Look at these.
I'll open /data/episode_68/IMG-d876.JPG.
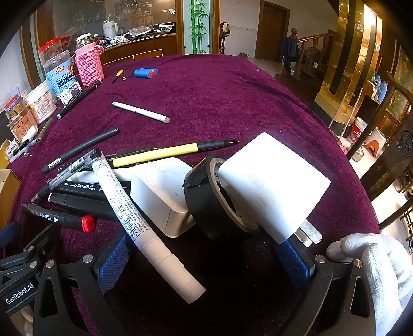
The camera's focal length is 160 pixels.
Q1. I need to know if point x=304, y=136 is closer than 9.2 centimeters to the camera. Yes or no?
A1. no

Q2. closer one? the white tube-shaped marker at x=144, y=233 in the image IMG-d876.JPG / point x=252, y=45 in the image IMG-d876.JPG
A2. white tube-shaped marker at x=144, y=233 in the image IMG-d876.JPG

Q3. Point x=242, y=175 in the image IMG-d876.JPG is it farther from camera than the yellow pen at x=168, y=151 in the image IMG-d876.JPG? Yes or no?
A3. no

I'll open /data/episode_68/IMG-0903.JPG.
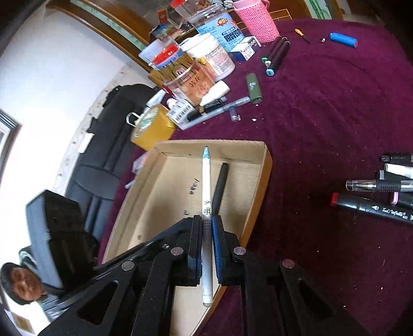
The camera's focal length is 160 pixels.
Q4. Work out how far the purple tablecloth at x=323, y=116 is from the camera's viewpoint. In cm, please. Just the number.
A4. 14.4

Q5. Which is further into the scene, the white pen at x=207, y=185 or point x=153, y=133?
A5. point x=153, y=133

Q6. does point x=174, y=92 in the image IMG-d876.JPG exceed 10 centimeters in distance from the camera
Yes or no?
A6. yes

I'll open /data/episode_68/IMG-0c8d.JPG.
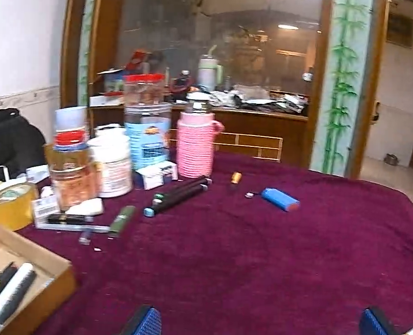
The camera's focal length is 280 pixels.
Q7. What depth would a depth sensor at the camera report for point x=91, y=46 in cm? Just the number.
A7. 143.9

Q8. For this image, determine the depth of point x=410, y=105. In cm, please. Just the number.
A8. 363.1

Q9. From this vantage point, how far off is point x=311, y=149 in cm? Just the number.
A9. 125.7

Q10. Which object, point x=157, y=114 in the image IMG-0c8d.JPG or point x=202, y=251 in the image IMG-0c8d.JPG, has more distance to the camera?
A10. point x=157, y=114 in the image IMG-0c8d.JPG

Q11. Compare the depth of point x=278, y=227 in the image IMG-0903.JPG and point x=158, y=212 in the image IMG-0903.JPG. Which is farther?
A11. point x=158, y=212 in the image IMG-0903.JPG

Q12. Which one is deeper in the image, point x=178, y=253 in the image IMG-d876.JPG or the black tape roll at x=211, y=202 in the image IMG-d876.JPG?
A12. point x=178, y=253 in the image IMG-d876.JPG

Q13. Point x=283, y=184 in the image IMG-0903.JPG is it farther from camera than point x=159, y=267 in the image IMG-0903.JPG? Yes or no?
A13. yes

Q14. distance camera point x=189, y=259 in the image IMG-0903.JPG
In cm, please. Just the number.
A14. 7.1

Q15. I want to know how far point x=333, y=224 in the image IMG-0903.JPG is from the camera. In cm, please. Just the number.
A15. 10.3

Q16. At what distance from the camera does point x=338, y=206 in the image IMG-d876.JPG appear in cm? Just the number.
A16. 11.9

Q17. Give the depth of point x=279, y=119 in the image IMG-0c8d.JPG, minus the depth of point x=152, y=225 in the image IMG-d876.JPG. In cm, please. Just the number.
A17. 113.6

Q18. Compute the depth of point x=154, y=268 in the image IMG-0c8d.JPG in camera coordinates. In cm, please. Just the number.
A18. 32.5

